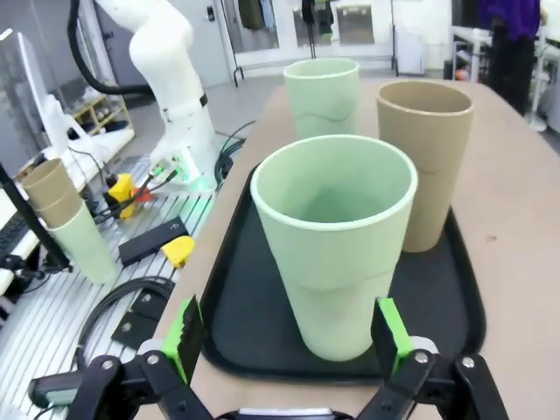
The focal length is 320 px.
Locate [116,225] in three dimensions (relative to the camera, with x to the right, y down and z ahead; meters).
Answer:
(-0.398, 0.015, 0.685)

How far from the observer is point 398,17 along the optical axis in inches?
120.47

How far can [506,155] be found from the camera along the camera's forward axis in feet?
1.42

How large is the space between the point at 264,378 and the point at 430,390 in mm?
174

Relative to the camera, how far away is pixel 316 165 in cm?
20.3

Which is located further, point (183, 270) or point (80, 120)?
point (80, 120)

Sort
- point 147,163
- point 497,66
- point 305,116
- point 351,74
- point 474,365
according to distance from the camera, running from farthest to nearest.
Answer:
point 497,66
point 147,163
point 305,116
point 351,74
point 474,365

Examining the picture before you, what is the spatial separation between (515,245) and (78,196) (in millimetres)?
642

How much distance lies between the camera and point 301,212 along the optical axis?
8.54 inches

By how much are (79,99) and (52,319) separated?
2.78 metres

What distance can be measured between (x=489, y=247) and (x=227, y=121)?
9.405ft

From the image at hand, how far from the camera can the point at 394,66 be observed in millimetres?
3402

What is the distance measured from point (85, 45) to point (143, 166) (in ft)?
9.07

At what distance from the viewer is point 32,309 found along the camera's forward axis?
49.9 cm

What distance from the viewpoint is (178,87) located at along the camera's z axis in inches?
23.89

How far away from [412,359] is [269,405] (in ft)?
0.58

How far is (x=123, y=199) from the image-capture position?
0.67 metres

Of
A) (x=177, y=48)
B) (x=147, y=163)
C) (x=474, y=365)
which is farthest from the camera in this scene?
(x=147, y=163)

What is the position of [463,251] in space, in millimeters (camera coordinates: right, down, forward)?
(183, 33, 288)

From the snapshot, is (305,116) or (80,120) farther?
(80,120)

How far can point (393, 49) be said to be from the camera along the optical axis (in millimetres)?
3309

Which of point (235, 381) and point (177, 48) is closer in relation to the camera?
point (235, 381)

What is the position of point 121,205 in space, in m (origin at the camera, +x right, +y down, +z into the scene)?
(-0.373, -0.031, 0.661)
